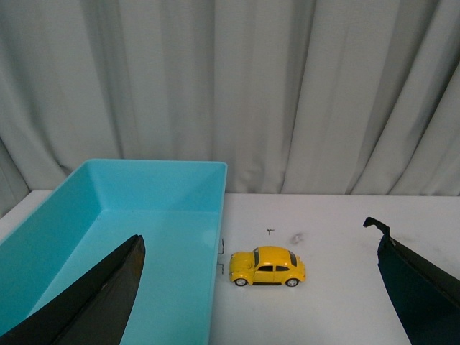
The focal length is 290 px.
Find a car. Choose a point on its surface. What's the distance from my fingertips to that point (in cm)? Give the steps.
Where the fingertips would meet: at (254, 237), depth ≈ 10.2 cm
Car: at (270, 265), depth ≈ 37.3 cm
Ahead = object depth - fingertip depth = 37.3 - 10.2 = 27.1 cm
Right of the fingertips ≈ 4.4 cm
Down from the fingertips ≈ 9.4 cm
Straight-line distance = √(ahead² + right² + down²) = √(27.1² + 4.4² + 9.4²) = 29.0 cm
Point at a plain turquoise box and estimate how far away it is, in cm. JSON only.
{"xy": [180, 244], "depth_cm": 44.9}
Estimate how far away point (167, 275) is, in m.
0.397
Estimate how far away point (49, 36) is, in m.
0.401
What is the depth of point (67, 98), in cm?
45.0
